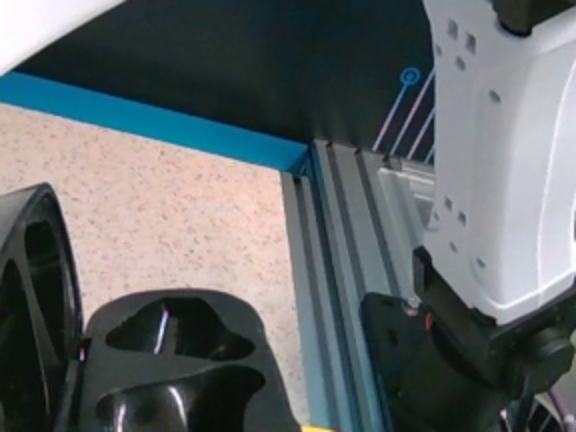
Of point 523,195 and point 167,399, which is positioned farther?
point 523,195

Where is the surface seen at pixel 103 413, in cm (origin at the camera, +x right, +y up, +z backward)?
(-1.9, -2.0, -7.7)

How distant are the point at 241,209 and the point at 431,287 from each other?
0.22m

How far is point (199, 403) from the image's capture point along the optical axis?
0.276 ft

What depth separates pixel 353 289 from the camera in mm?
609

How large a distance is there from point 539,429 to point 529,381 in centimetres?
13.9

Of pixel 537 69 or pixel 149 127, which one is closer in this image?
pixel 537 69

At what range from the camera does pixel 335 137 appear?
76.6 cm

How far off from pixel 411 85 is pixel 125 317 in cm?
66.9

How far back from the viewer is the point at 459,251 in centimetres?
39.7

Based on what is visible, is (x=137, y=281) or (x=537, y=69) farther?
(x=137, y=281)

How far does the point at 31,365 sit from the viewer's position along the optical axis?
0.255 feet

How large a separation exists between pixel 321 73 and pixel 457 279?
352 millimetres

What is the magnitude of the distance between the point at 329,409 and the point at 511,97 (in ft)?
0.91

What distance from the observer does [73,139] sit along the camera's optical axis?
630mm

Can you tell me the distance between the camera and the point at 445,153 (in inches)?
14.24

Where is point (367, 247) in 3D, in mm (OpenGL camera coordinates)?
(63, -25, -658)

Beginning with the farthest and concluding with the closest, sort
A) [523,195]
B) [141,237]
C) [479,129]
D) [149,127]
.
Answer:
[149,127] → [141,237] → [523,195] → [479,129]

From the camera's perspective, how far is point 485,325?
42.3cm

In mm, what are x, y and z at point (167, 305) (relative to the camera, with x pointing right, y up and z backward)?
(-16, -12, -101)

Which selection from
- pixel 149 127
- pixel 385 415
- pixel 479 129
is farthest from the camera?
pixel 149 127

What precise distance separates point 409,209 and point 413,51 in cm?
14.2

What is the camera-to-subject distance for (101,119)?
68.4 cm
